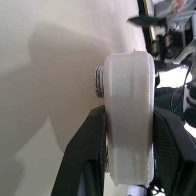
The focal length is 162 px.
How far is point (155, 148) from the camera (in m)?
0.085
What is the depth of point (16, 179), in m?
0.077
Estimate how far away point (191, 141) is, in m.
0.065
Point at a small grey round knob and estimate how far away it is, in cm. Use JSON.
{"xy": [98, 82], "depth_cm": 9.8}
